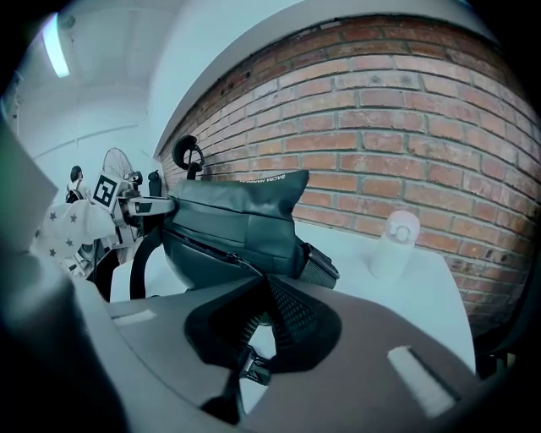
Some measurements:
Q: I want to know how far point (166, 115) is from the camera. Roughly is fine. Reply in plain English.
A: Point (166, 115) is at a depth of 707mm.
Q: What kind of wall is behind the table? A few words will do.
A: A reddish brick wall
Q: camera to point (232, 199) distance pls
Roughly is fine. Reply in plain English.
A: In camera coordinates, point (232, 199) has a depth of 172mm.
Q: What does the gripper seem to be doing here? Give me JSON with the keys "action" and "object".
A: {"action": "handling", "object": "dark green bag"}
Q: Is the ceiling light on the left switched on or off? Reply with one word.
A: On
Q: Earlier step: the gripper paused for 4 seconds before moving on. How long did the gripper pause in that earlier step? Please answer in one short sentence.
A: It paused for 4 seconds.
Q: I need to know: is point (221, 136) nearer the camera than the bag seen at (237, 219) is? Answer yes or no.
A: no
